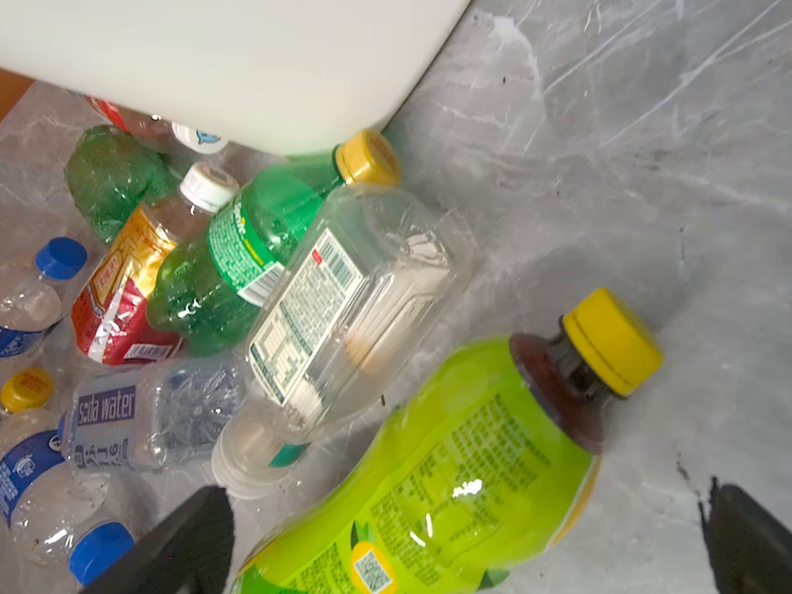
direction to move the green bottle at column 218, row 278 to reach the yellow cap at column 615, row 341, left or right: right
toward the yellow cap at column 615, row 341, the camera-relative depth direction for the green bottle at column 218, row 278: closer
